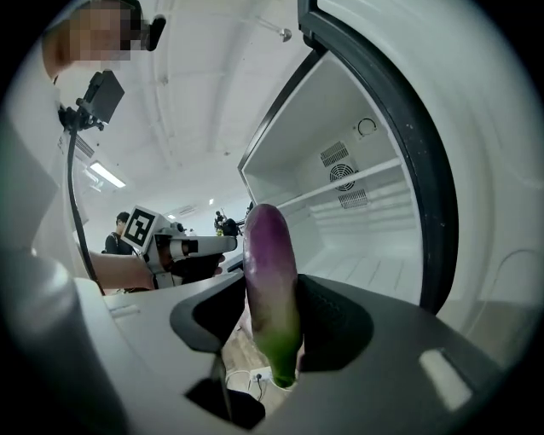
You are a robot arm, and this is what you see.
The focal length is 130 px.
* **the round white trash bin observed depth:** round white trash bin not visible
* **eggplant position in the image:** (272,281)
